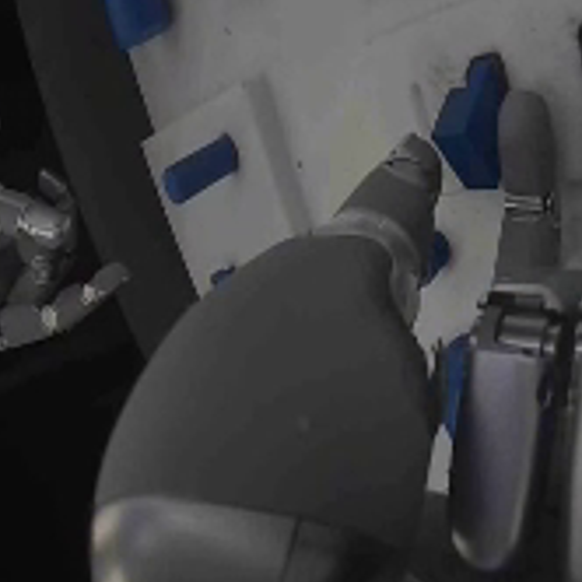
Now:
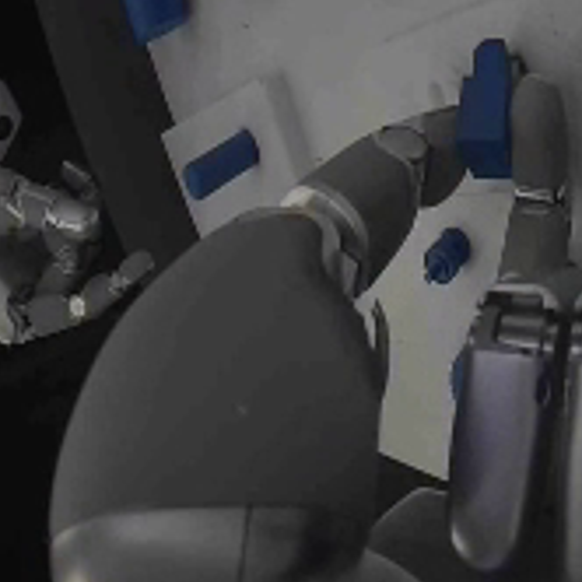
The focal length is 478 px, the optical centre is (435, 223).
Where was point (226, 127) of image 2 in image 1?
[206, 133]
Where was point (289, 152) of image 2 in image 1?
[269, 156]
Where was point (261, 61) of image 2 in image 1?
[243, 66]
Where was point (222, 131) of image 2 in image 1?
[202, 136]
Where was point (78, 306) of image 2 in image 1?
[50, 318]
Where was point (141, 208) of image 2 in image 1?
[121, 219]
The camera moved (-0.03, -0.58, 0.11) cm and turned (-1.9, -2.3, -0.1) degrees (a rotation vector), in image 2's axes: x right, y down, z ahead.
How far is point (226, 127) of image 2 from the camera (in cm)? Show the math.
Same point in image 1: (206, 133)
Lens distortion: too large to triangulate
Depth ≈ 24.0 cm
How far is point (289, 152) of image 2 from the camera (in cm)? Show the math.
Same point in image 1: (269, 156)
Lens distortion: too large to triangulate
Depth ≈ 21.6 cm
